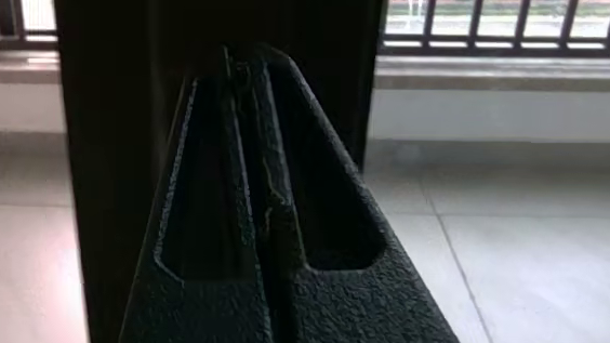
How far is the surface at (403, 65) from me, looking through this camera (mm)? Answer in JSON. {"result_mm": 2067}
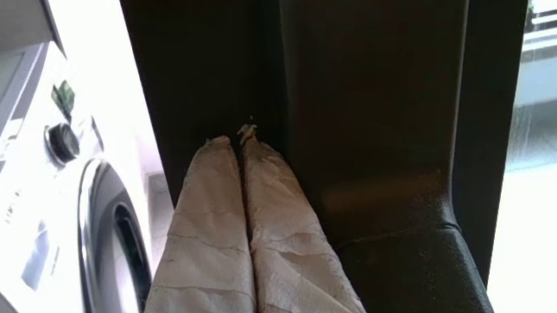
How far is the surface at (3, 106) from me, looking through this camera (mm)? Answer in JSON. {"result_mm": 753}
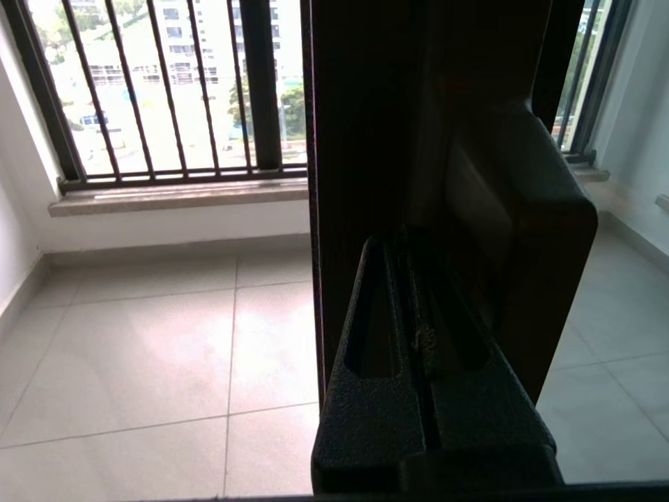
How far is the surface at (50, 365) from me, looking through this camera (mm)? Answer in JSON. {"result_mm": 1430}
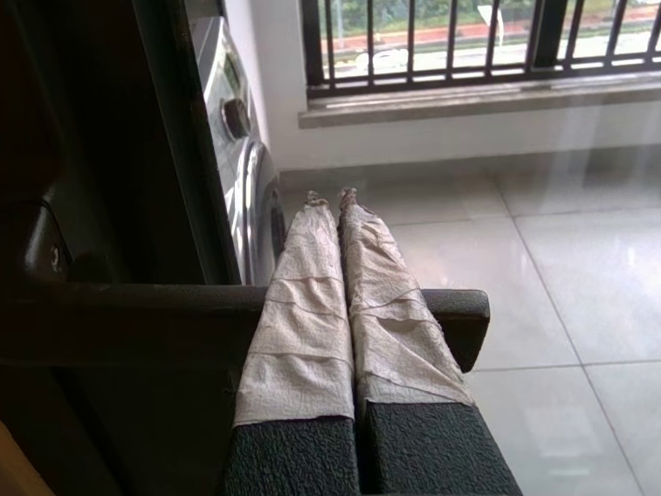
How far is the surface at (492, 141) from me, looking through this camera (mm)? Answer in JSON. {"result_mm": 1832}
